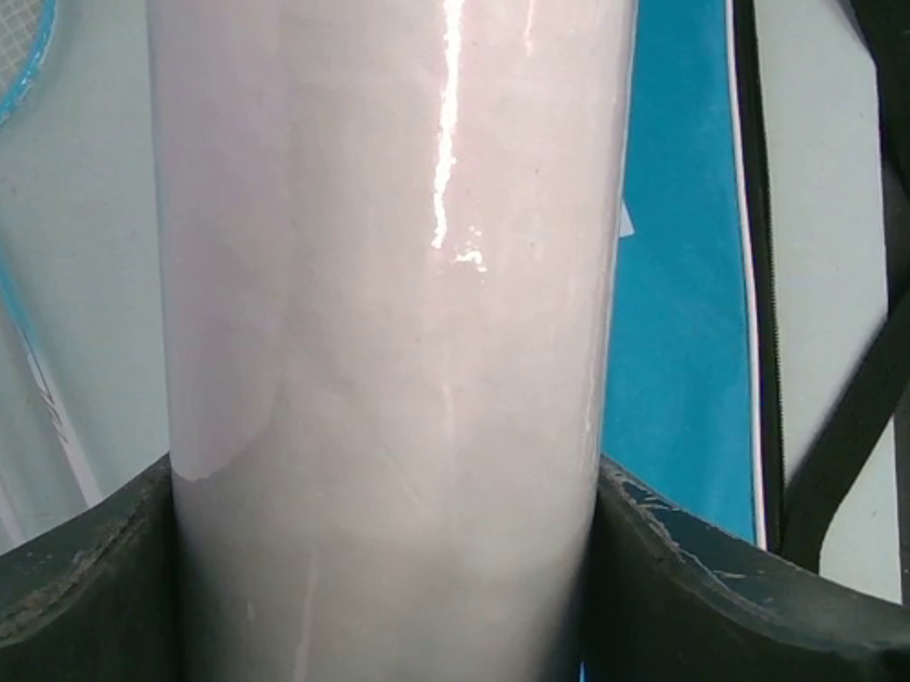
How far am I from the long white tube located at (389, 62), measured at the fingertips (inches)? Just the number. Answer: 3.3
